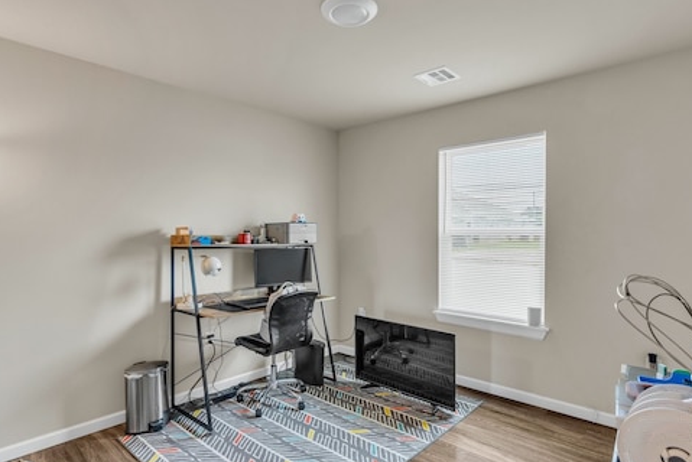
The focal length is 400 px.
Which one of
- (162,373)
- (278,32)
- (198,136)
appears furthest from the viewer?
(198,136)

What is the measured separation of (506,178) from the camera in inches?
129

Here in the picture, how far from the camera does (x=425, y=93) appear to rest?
10.6 feet

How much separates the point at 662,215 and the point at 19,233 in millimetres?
3916

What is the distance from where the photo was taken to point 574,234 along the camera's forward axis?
9.49 feet

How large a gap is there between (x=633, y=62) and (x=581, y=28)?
704 millimetres

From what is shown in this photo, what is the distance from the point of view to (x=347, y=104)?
11.6ft

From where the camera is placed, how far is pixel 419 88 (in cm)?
315

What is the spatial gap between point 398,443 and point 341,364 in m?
1.61

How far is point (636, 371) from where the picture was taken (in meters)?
1.91

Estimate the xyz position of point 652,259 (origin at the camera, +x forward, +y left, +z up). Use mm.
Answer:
(2568, -1941, -185)

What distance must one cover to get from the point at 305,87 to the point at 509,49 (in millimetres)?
1431

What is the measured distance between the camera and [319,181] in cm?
425

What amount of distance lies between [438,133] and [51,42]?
282 centimetres

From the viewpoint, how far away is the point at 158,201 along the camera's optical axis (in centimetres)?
300

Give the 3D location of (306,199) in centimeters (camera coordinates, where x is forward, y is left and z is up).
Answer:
(410, 39, 30)

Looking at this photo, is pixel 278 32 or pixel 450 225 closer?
pixel 278 32

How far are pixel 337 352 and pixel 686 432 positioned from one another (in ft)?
12.1

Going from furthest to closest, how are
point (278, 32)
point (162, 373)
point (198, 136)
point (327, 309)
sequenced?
point (327, 309)
point (198, 136)
point (162, 373)
point (278, 32)

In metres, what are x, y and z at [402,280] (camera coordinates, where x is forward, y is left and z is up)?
(3.85, -0.54, -0.49)

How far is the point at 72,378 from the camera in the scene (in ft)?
8.42

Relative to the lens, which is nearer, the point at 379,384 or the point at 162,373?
the point at 162,373
